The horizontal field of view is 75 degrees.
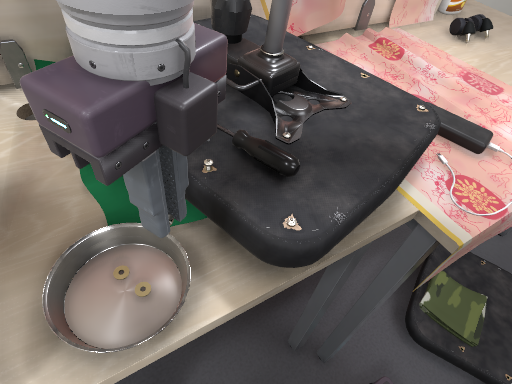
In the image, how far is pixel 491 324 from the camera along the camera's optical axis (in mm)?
1147

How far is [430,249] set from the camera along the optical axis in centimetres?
57.5

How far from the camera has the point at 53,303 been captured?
34.9cm

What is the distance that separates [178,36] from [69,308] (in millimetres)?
330

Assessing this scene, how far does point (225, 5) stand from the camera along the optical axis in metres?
0.53

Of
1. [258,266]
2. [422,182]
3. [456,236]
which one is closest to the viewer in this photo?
[258,266]

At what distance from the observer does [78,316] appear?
1.182ft

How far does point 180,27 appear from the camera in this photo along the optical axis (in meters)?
0.16

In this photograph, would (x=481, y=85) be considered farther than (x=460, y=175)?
Yes

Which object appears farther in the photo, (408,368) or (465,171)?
(408,368)

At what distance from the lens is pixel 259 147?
43.6 centimetres

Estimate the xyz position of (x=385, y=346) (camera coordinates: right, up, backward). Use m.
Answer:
(0.439, -0.523, -1.136)

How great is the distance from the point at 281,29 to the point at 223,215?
29.7cm

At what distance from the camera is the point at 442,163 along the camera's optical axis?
622 millimetres

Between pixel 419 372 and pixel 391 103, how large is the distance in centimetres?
94.2

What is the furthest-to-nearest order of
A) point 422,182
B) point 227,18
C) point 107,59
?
point 422,182 → point 227,18 → point 107,59

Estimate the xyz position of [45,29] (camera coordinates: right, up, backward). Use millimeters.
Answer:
(-375, 289, -597)

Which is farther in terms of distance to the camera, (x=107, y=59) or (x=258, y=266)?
(x=258, y=266)

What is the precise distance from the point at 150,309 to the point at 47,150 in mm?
333

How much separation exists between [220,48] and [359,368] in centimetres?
114.7

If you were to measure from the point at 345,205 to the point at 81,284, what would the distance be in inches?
12.84

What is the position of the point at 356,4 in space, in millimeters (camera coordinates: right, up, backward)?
(282, 527, -942)

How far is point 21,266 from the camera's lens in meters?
0.40
